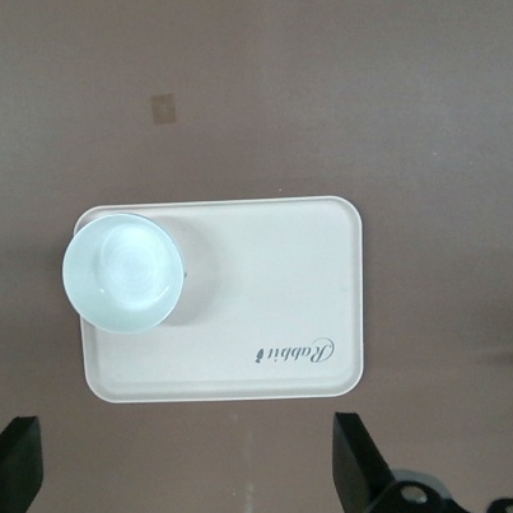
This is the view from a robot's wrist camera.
Question: How wide must the gripper open to fit around the bowl?
[A] 3.2 cm
[B] 6.1 cm
[C] 11.8 cm
[D] 22.6 cm
Answer: C

Question: Between the tray at pixel [280, 295] and the bowl at pixel [124, 271], how far is it?
[A] 17.0 cm
[B] 9.1 cm
Answer: A

Question: Guess how far the bowl is from the lens.
[A] 14.1 cm
[B] 100.8 cm
[C] 27.2 cm
[D] 52.3 cm
Answer: D

